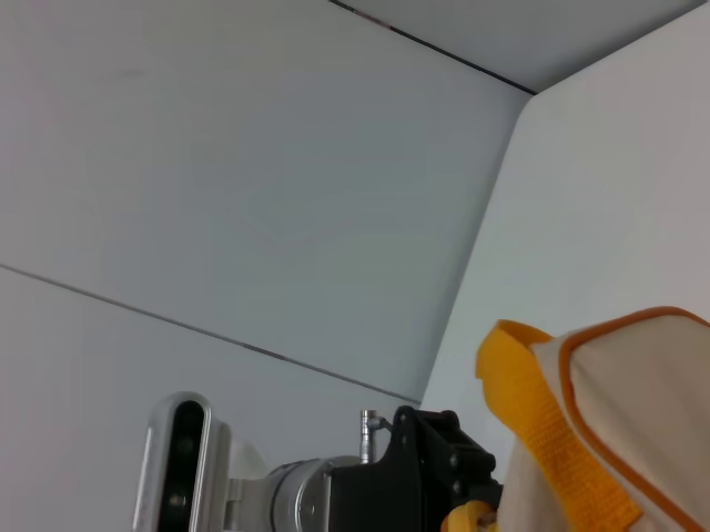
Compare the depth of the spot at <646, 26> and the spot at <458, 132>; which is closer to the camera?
Going with the spot at <646, 26>.

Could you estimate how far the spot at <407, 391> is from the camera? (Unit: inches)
Its depth is about 31.4 inches.

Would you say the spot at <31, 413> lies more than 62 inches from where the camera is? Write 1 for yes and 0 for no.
0

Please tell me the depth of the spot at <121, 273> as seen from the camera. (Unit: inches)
It's about 28.4 inches away.

